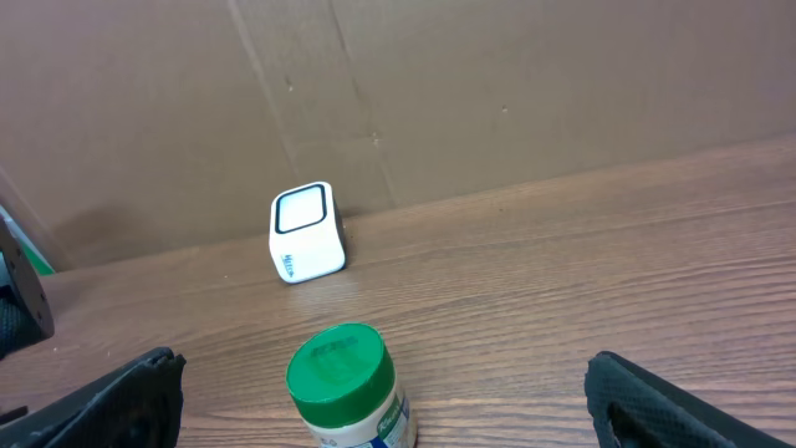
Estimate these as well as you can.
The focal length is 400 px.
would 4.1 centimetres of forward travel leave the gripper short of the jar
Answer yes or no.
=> yes
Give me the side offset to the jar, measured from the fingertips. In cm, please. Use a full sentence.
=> The horizontal offset in the image from the tool tip to the jar is 2.8 centimetres to the left.
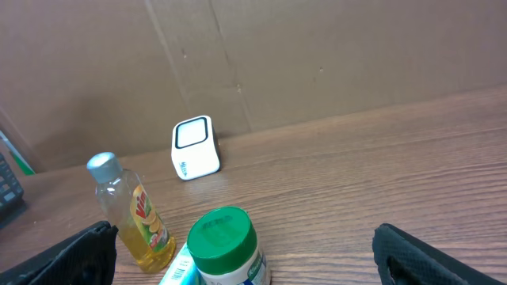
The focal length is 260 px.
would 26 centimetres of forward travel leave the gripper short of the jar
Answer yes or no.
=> no
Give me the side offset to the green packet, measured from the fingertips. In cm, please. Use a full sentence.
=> The horizontal offset in the image from the tool tip to the green packet is 7.6 centimetres to the left.
